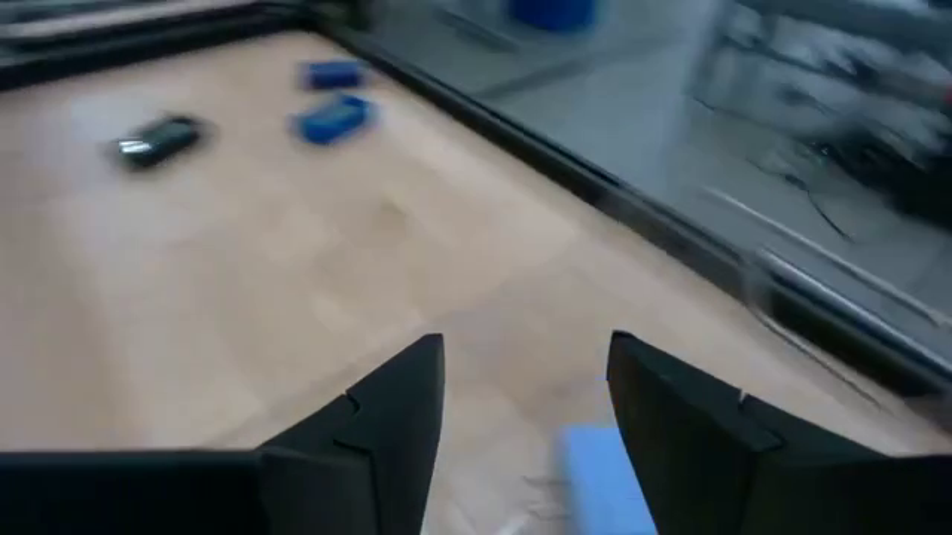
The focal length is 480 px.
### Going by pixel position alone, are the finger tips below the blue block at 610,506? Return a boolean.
False

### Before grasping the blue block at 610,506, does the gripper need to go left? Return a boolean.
False

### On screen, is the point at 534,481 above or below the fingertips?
Below

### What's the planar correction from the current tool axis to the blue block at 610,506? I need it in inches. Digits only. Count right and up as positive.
[1.6, -3.6]

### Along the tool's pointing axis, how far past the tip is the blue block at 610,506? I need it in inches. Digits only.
1.6

